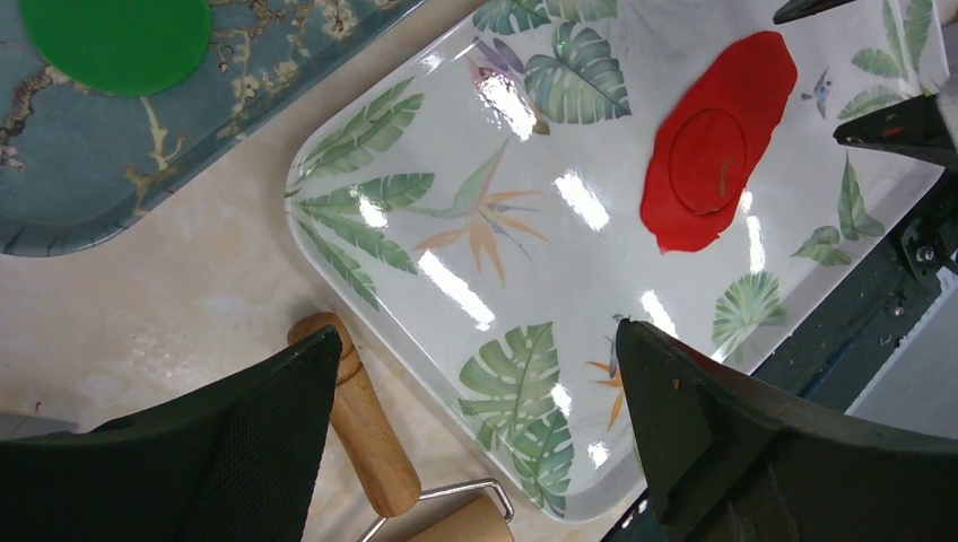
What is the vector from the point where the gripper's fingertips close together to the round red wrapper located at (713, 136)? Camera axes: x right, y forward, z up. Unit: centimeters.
14.7, 16.6, 10.7
